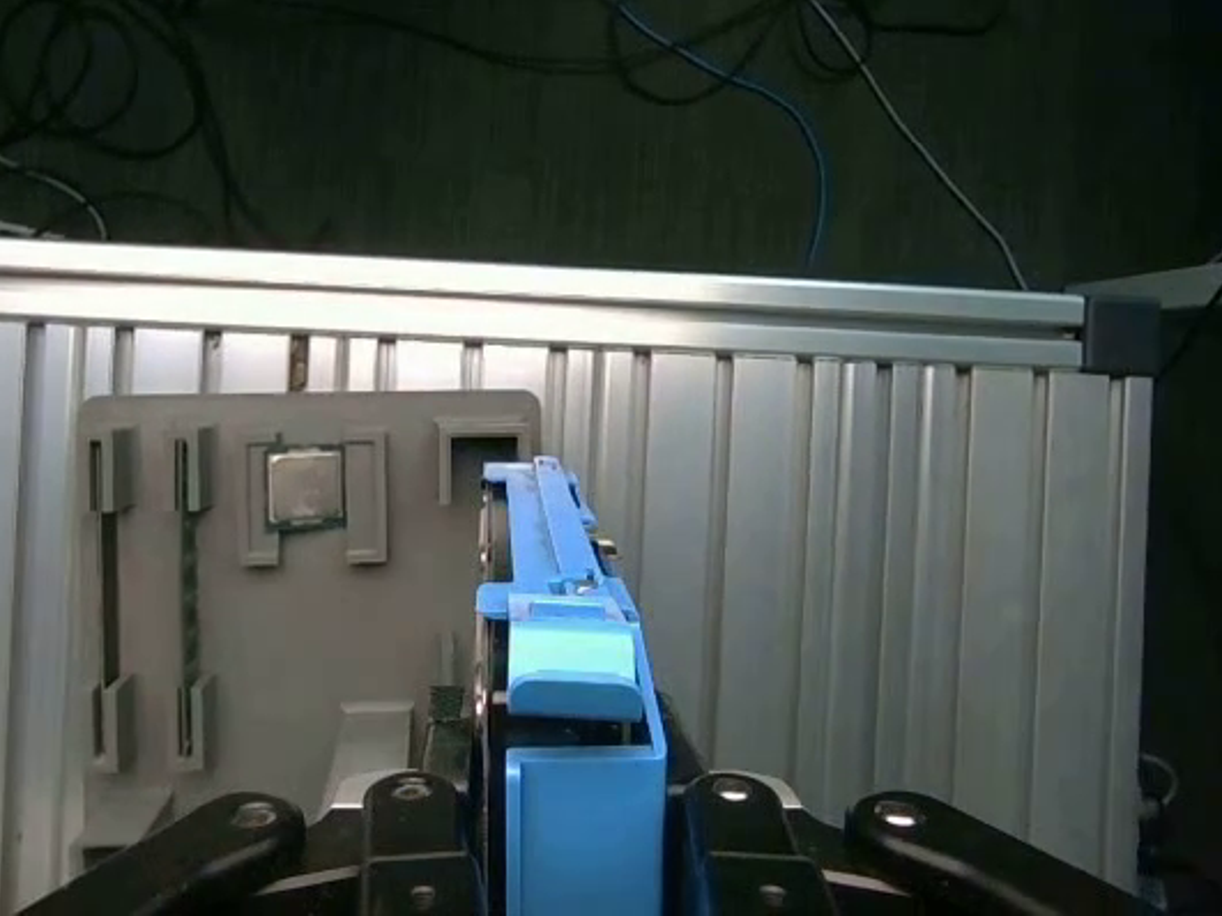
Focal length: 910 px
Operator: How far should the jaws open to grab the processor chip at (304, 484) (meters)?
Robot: Maybe 0.032 m.
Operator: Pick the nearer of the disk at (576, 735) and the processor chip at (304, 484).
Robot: The disk, it seems.
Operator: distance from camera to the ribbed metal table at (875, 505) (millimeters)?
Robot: The ribbed metal table at (875, 505) sits about 436 mm away.
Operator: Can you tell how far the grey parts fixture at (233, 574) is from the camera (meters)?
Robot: The depth is 0.406 m.
